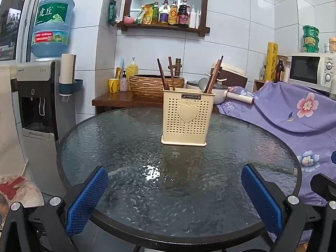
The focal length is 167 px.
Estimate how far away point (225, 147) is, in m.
0.49
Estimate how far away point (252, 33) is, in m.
1.30
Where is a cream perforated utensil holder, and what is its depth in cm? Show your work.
Location: (188, 115)
Opposite edges: (163, 115), (209, 118)
Size in pixels = √((209 − 163)² + (118 − 115)²) = 46 px
Actual size ≈ 12.9 cm
Distance from the camera = focal length × actual size / size in pixels = 167 × 12.9 / 46 = 46.8 cm
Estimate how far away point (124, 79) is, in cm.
122.8
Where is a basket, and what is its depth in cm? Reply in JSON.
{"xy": [155, 86], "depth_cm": 98.0}
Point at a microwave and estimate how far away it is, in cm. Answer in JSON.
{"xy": [310, 68], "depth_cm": 79.8}
